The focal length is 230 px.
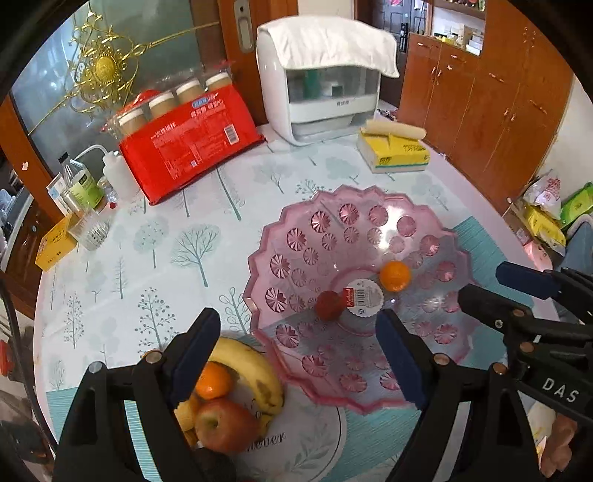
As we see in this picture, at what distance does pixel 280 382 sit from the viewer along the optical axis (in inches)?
8.67

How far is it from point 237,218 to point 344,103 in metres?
0.33

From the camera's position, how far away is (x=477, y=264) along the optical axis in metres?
0.30

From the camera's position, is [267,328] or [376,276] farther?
[376,276]

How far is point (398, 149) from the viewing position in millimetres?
382

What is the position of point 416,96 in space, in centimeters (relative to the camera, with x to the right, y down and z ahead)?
(109.0, -139.2, 147.7)

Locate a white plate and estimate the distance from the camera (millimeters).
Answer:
(307, 441), 193 millimeters

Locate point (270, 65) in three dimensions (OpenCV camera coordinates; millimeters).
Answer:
(-46, -351, 324)

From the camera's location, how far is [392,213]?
0.30 metres

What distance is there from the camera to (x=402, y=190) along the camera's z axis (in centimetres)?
39.1

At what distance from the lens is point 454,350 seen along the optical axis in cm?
18.1

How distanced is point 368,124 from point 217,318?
0.42 m

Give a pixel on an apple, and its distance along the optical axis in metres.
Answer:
(224,426), 0.162 metres

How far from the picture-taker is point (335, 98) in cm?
38.8

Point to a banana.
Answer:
[256,365]

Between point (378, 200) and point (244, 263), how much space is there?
8.39 inches

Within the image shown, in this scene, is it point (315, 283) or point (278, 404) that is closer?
point (278, 404)

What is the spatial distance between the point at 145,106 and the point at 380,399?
576 mm

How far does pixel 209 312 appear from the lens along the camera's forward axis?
0.10 m

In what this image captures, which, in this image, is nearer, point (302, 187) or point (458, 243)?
point (458, 243)
